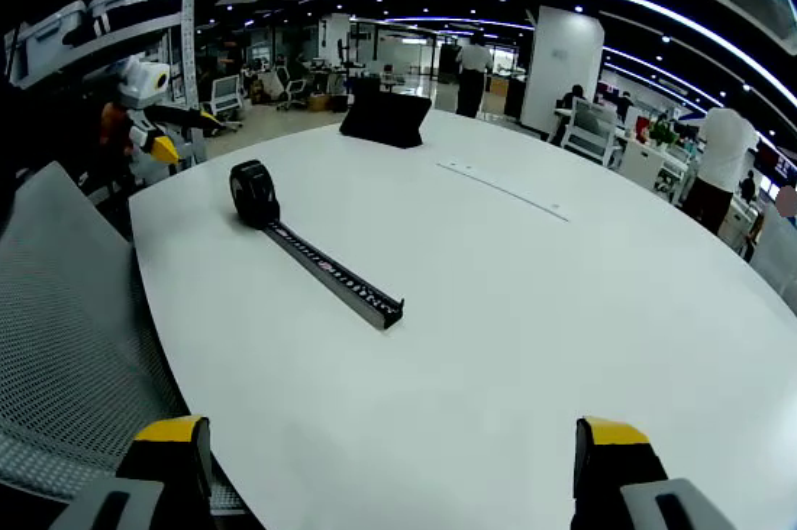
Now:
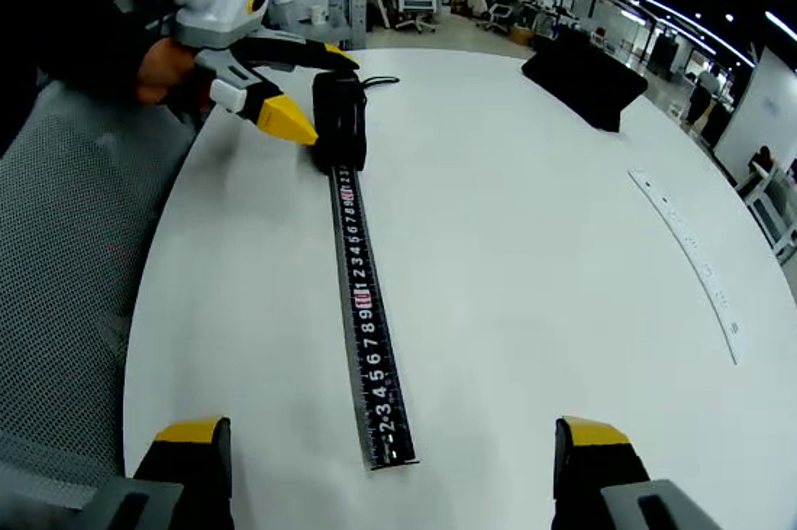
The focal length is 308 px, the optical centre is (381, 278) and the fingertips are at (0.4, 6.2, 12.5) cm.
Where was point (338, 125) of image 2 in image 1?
[253, 197]
